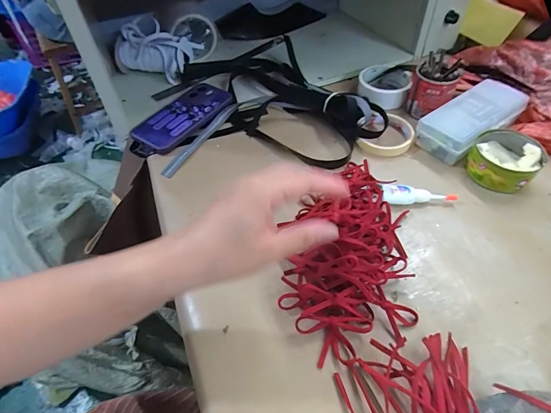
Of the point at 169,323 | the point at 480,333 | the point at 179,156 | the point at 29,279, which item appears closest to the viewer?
the point at 29,279

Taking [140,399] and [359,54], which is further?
[359,54]

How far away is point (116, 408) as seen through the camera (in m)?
0.386

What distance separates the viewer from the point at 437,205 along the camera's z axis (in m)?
0.432

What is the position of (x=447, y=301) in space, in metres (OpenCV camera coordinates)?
(0.180, 0.099, 0.356)

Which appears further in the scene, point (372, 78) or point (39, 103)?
point (39, 103)

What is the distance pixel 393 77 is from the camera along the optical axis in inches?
24.24

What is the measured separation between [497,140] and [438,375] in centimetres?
33.8

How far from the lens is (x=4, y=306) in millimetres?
260

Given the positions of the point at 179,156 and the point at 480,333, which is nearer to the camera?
the point at 480,333

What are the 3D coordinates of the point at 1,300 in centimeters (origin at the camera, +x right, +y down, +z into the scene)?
(-20.8, 7.1, 26.3)

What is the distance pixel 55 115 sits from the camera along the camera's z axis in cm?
160.6

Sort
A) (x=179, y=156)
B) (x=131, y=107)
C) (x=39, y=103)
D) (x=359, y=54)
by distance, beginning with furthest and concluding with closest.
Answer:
(x=39, y=103), (x=359, y=54), (x=131, y=107), (x=179, y=156)

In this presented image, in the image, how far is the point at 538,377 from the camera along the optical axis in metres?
0.304

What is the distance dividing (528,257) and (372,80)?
37.8cm

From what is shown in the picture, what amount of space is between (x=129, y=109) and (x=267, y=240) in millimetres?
466

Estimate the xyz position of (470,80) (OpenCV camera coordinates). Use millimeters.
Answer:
(314, -204, 548)

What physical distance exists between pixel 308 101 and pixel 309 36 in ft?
1.016

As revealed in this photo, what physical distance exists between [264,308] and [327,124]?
0.312 m

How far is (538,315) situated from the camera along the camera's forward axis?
1.109 feet

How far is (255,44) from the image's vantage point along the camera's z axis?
74.4 cm

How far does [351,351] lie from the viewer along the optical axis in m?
0.320

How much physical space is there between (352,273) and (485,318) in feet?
0.461
